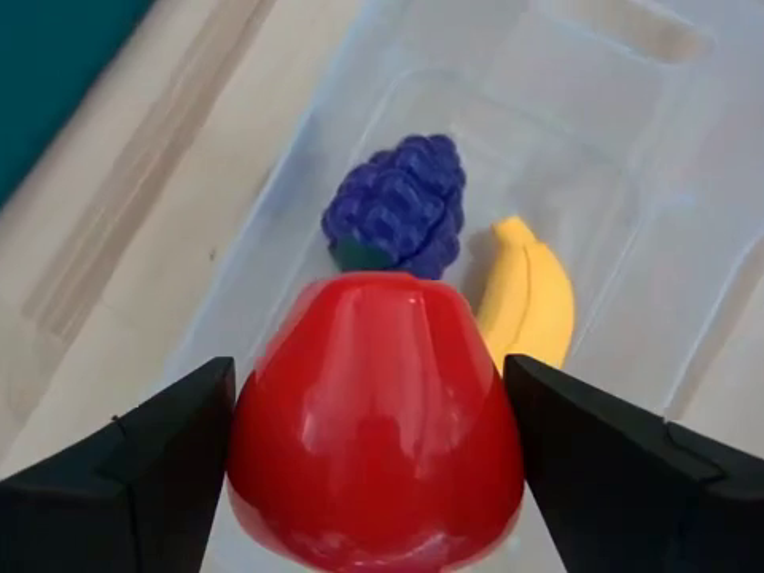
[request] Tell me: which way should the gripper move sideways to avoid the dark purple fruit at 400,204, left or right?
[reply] left
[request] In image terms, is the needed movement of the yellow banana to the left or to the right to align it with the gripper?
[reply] left
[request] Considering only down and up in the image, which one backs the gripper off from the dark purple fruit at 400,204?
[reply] down
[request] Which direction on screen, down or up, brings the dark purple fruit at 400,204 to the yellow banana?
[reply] down
